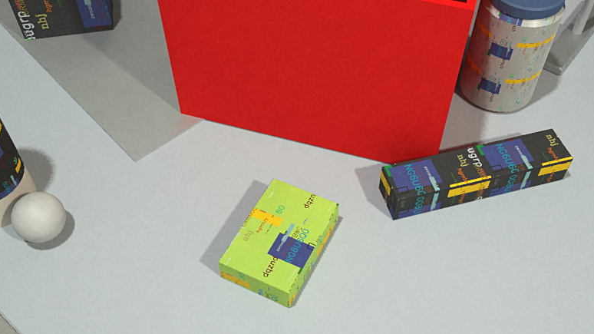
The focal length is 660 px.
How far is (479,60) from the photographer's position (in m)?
0.735

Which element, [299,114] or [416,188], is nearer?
[416,188]

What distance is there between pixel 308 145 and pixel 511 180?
22.4 cm

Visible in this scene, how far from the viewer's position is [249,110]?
73.1 centimetres

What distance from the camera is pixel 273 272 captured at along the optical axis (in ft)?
1.997

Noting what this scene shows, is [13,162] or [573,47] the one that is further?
[573,47]

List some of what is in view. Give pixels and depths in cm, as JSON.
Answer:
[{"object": "ball", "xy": [38, 216], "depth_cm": 63.2}, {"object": "box", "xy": [279, 242], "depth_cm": 63.0}, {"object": "jar", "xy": [512, 39], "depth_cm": 68.8}]

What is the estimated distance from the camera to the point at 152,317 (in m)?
0.615

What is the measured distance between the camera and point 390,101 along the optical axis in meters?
0.654

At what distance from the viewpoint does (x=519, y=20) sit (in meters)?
0.672

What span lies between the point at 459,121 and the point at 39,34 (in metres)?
0.544

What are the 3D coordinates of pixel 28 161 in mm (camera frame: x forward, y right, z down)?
(733, -299, -6)

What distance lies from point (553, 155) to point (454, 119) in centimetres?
12.7

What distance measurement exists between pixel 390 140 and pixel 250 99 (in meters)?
0.158

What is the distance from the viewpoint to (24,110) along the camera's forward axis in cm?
78.2

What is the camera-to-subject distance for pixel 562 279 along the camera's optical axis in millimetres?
637

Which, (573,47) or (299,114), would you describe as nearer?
(299,114)

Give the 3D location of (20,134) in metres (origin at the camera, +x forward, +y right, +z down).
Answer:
(0.758, -0.318, -0.037)
